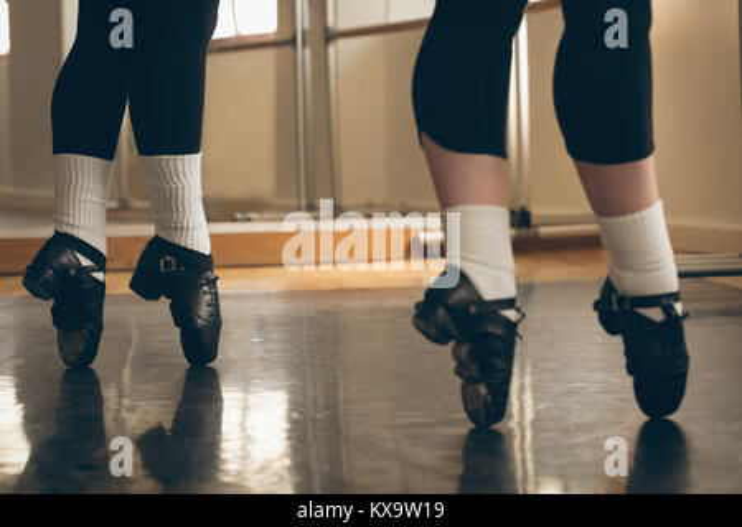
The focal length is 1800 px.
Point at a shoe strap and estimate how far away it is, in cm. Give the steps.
Position in the image: (633, 302)
Edge pixels: (592, 305), (680, 298)
Apparent size = √((680 − 592)² + (305 − 298)²) = 88 px
True size ≈ 12.1 cm
Depth = focal length × true size ÷ apparent size = 1800 × 12.1 ÷ 88 = 247.5 cm
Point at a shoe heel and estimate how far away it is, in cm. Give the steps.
Position in the image: (434, 325)
Edge pixels: (417, 308), (452, 340)
Apparent size = √((452 − 417)² + (340 − 308)²) = 47 px
True size ≈ 6.1 cm
Depth = focal length × true size ÷ apparent size = 1800 × 6.1 ÷ 47 = 233.6 cm
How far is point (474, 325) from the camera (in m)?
2.36
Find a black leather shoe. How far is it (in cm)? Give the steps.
Position in the image: (474, 345)
Edge pixels: (452, 289), (502, 419)
Apparent size = √((502 − 452)² + (419 − 289)²) = 139 px
True size ≈ 18.3 cm
Depth = focal length × true size ÷ apparent size = 1800 × 18.3 ÷ 139 = 237.0 cm
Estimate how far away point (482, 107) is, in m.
2.42
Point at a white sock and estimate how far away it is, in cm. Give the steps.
Position in the image: (640, 256)
Edge pixels: (627, 214), (660, 320)
Apparent size = √((660 − 627)² + (320 − 214)²) = 111 px
True size ≈ 15.0 cm
Depth = focal length × true size ÷ apparent size = 1800 × 15.0 ÷ 111 = 243.2 cm
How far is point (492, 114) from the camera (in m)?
2.42
